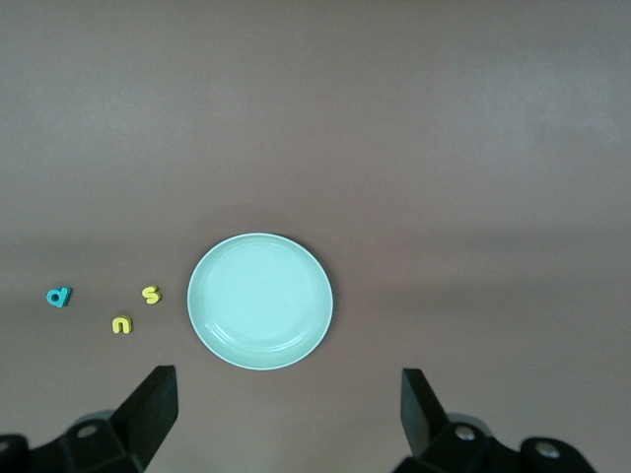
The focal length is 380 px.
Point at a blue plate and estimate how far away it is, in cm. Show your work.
Pixel: (259, 291)
Edges: (187, 301), (332, 301)
Span in the image = 332 - 187 = 145 px
Physical span ≈ 19.8 cm
Depth = focal length × physical span / span in the image = 380 × 19.8 / 145 = 51.9 cm
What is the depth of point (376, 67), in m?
0.481
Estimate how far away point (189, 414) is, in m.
0.584
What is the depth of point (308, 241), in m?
0.527
